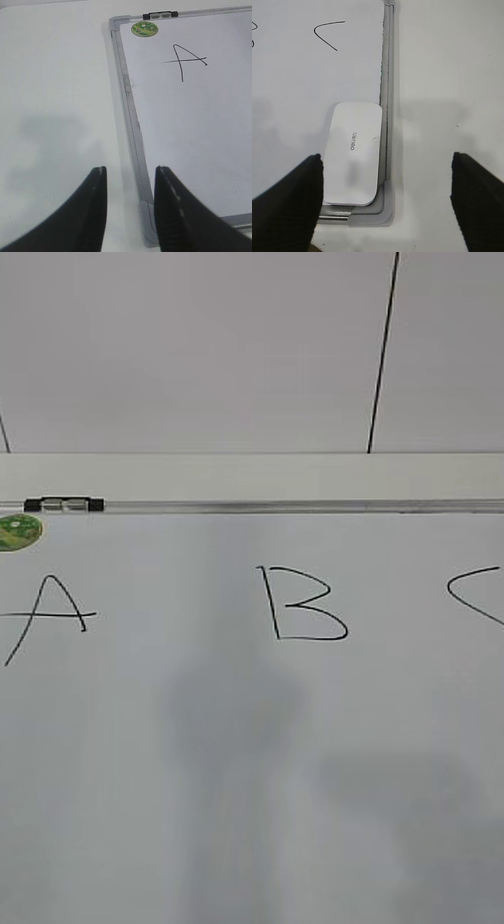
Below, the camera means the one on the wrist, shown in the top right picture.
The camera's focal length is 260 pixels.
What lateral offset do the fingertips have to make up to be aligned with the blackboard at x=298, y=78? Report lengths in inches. Left: 5.1 in
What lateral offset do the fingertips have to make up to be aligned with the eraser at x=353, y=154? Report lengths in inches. Left: 1.4 in
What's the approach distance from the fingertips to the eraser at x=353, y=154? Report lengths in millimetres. 151 mm
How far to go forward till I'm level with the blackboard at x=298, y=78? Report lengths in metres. 0.292 m
